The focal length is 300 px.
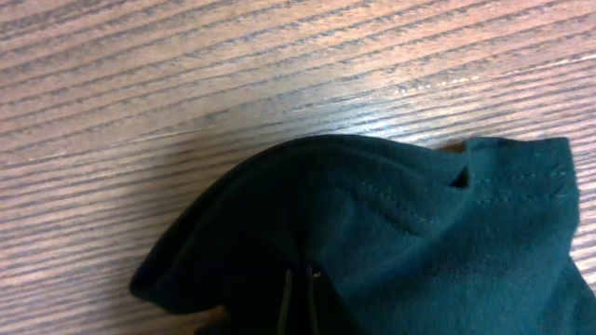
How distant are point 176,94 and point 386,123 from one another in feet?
0.25

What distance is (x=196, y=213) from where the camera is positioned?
0.10m

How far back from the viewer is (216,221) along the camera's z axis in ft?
0.33

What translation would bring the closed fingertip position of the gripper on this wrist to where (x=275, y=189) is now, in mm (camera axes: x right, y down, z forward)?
(-7, -27, 7)

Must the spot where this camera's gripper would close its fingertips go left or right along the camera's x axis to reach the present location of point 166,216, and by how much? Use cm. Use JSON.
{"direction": "left", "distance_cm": 4.4}

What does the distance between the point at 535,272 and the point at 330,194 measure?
2.91 inches

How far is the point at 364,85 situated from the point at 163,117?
7.3cm

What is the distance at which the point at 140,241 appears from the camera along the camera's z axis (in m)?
0.10

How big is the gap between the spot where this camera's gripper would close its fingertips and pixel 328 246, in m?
0.01

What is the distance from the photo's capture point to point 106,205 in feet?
0.34

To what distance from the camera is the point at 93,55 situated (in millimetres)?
108

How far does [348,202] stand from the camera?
0.332 ft

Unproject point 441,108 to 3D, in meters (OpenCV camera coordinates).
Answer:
(0.052, -0.022, 0.110)

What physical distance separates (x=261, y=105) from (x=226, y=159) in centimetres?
2.3

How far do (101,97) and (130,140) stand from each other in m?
0.02

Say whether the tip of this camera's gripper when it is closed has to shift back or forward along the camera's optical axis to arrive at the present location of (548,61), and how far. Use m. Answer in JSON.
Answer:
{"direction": "forward", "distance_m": 0.018}

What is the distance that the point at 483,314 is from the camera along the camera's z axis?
10.0 centimetres

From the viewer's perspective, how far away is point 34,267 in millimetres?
100

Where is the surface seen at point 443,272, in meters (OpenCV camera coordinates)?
(0.048, 0.035, 0.101)

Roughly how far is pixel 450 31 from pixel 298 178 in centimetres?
8.0

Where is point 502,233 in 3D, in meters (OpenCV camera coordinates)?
(0.069, 0.022, 0.101)

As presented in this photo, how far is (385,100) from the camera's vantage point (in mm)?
109
